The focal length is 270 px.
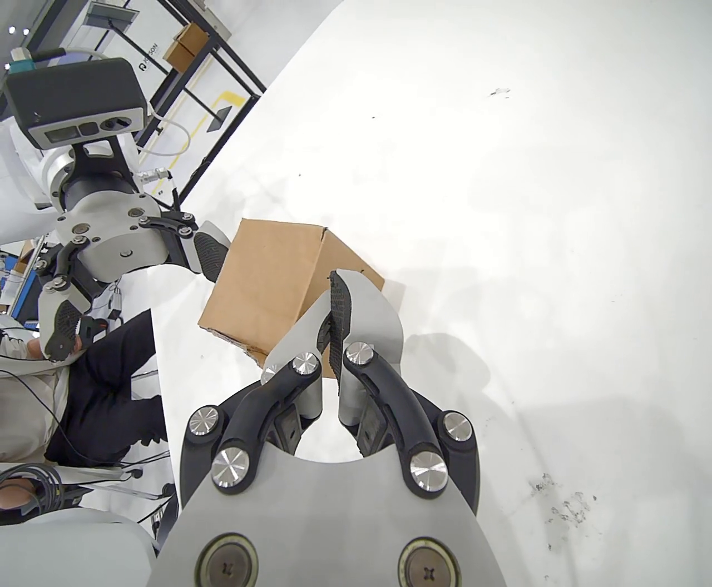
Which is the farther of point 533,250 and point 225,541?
point 533,250

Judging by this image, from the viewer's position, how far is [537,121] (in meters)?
0.176

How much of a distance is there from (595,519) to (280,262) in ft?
0.639

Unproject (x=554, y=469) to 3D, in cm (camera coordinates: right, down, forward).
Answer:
(9.9, 9.1, 11.5)

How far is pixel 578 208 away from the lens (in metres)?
0.146

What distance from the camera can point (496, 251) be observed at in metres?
0.165

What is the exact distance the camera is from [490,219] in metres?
0.174

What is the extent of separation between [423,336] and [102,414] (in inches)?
38.60

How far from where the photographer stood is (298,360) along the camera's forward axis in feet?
0.284

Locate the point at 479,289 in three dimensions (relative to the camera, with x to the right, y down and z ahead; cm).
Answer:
(8.3, 0.8, 16.3)

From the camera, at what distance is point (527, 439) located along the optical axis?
125 millimetres

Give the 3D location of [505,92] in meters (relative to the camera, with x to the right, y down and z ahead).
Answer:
(0.124, -0.142, 0.197)

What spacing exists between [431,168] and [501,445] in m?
0.194

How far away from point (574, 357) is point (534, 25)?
0.263 meters

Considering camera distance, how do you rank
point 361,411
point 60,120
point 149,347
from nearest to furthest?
point 361,411 → point 60,120 → point 149,347

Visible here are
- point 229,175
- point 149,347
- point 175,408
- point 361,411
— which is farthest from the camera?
point 149,347

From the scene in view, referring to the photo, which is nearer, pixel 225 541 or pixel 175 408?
pixel 225 541

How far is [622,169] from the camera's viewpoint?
138 millimetres

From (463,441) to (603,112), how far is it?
0.711 feet

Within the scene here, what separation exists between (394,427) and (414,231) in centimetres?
16.2

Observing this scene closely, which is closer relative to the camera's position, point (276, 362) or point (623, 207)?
point (276, 362)

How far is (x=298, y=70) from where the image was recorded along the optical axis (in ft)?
1.347

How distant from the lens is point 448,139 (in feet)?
0.702
